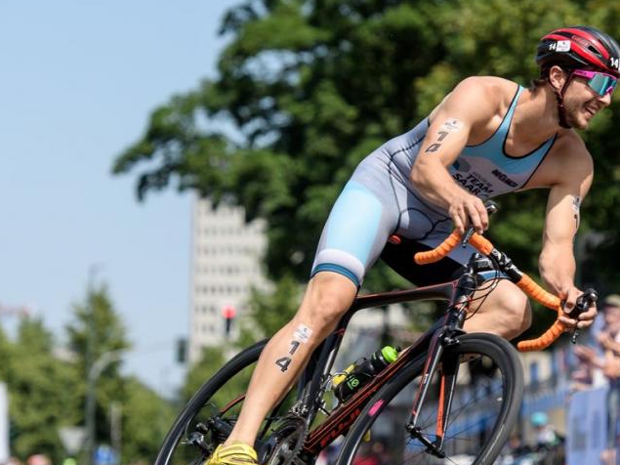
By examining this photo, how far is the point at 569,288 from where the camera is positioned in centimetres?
704

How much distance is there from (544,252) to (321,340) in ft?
3.12

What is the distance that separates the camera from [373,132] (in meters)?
34.7

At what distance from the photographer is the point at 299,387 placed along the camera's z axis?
7.53 meters

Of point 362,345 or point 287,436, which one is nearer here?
point 287,436

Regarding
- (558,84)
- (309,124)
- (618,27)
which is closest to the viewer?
(558,84)

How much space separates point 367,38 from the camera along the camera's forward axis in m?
35.5

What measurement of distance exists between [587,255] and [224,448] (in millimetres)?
27620

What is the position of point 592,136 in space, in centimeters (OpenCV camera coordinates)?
(462, -158, 3003)

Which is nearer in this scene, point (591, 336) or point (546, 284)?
point (546, 284)

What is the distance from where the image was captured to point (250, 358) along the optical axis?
788 centimetres

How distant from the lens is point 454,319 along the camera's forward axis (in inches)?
279

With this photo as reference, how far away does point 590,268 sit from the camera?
115 feet

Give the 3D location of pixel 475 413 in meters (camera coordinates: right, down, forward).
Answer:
(0.68, 0.74, 7.54)

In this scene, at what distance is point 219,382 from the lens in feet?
26.6

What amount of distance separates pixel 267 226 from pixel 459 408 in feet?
98.2

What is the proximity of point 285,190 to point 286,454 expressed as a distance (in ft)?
91.1

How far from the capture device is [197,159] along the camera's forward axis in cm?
3675

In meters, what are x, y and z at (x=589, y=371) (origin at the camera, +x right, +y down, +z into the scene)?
(2.57, 1.28, 16.88)

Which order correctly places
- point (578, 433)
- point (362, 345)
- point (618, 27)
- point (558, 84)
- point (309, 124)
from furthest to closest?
point (362, 345), point (309, 124), point (618, 27), point (578, 433), point (558, 84)

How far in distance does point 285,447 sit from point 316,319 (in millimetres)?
520

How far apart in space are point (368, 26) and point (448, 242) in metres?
29.2

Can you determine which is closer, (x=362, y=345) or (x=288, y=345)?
(x=288, y=345)
